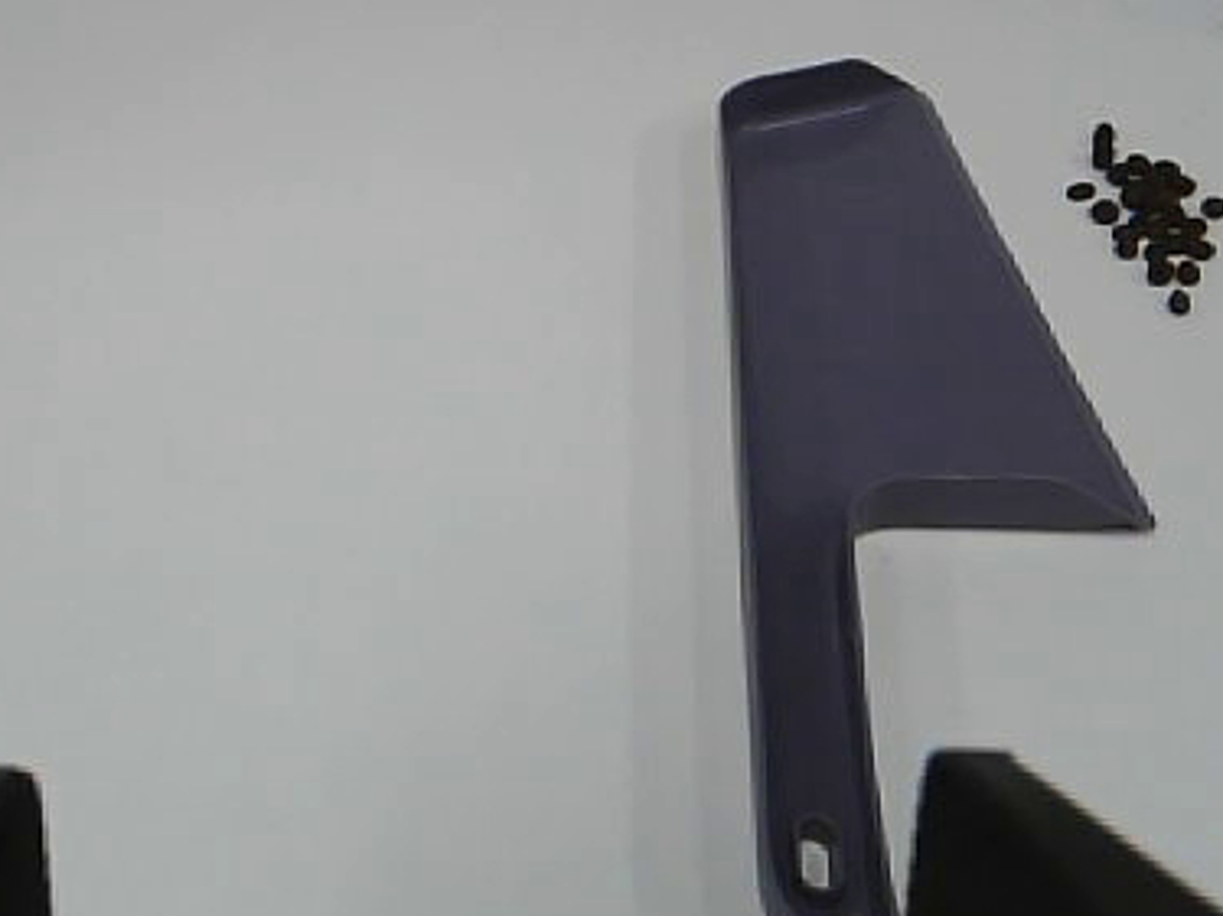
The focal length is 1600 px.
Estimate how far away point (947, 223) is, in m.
0.51
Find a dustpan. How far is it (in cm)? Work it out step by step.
Pixel: (869, 363)
Opposite edges: (738, 522), (1145, 503)
Size in pixels = √((1145 − 738)² + (522 − 503)²) = 407 px
Actual size ≈ 10.9 cm
Depth = focal length × actual size ÷ size in pixels = 1600 × 10.9 ÷ 407 = 42.9 cm
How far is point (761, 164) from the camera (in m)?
0.53
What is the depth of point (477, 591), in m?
0.44
